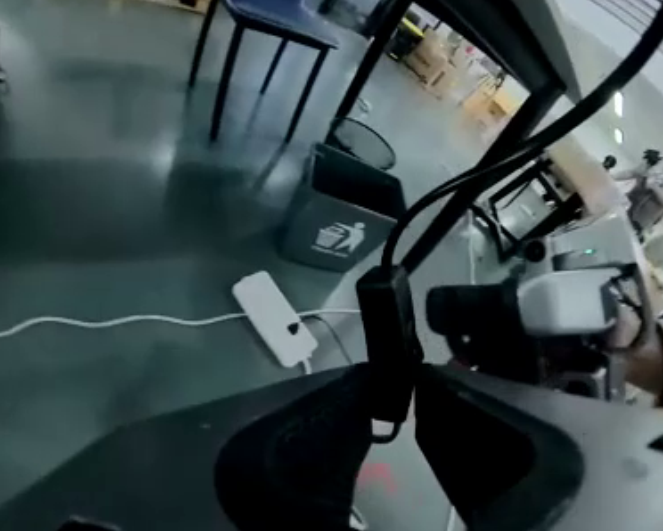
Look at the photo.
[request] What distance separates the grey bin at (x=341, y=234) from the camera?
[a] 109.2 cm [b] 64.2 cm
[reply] [b] 64.2 cm
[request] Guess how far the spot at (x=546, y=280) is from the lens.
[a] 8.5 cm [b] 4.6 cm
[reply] [a] 8.5 cm
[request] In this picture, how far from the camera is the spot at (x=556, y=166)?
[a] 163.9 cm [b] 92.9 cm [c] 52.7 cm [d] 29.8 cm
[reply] [b] 92.9 cm
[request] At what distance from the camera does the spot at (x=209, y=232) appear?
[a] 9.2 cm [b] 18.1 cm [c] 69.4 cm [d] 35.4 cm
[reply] [c] 69.4 cm
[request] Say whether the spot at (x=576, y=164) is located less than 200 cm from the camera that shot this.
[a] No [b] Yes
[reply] [b] Yes
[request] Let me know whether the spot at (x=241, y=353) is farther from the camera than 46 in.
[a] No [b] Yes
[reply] [a] No
